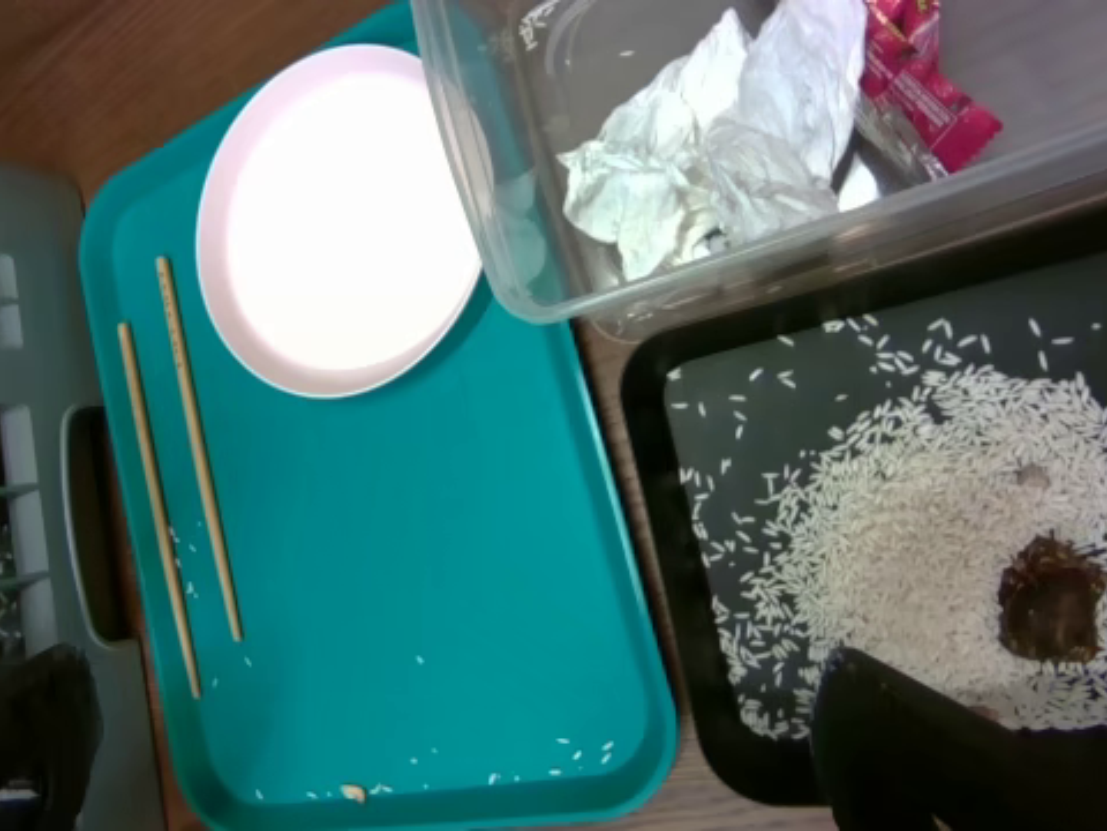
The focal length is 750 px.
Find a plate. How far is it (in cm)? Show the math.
Position in the image: (337, 255)
Edge pixels: (280, 74), (374, 386)
Size in the image = √((374 − 280)² + (386 − 74)²) = 326 px
Actual size ≈ 18.2 cm
Distance = focal length × actual size ÷ size in the image = 750 × 18.2 ÷ 326 = 41.9 cm
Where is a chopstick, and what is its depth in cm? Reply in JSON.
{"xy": [164, 266], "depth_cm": 46.9}
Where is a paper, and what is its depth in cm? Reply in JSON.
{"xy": [702, 171], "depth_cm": 29.4}
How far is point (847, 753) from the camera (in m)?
0.09
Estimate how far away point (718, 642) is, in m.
0.32
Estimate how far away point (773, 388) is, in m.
0.31
